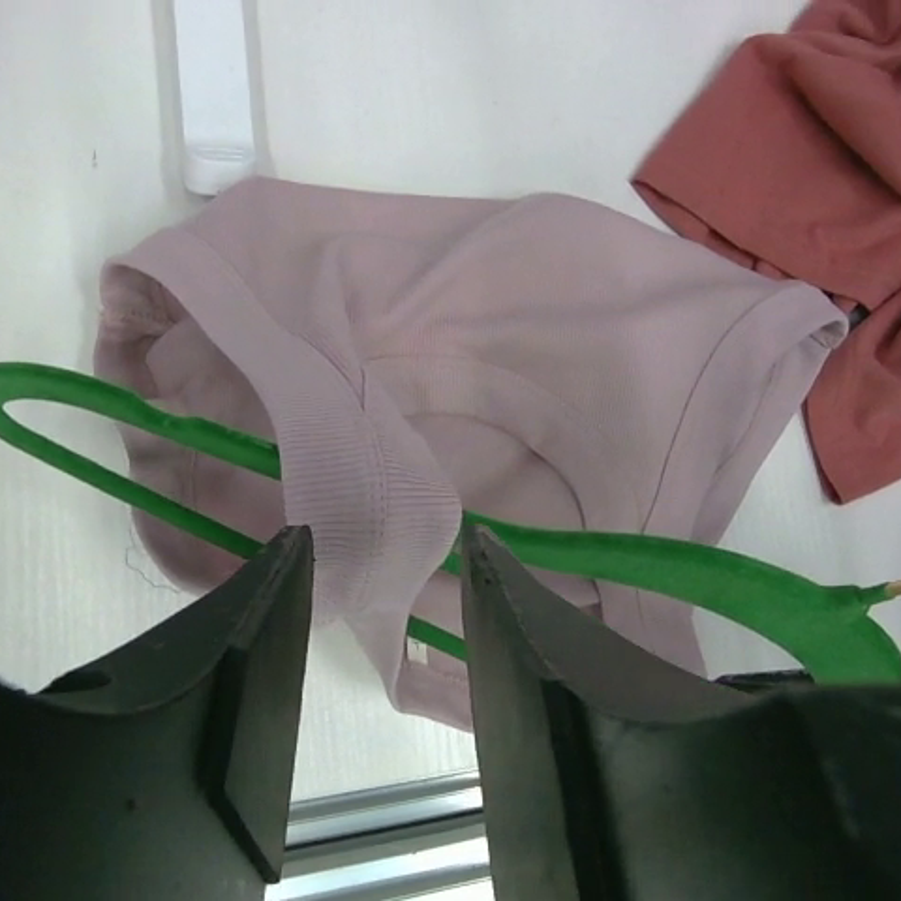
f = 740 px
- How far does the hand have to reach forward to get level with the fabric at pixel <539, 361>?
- 14.9 centimetres.
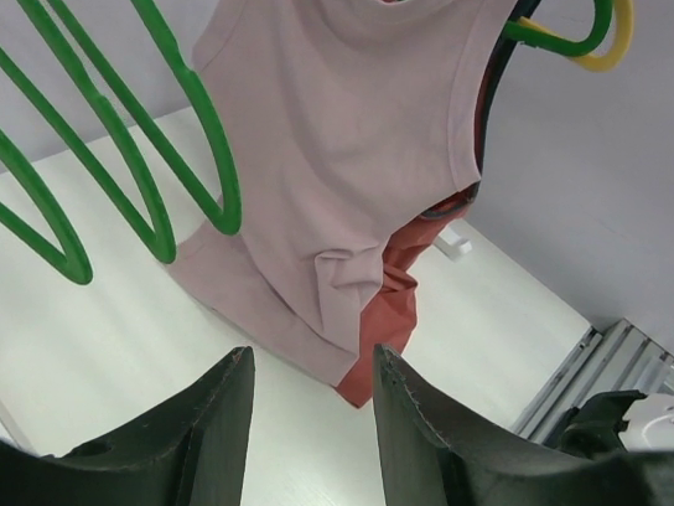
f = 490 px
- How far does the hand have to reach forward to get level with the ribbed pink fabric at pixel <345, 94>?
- 35.7 centimetres.
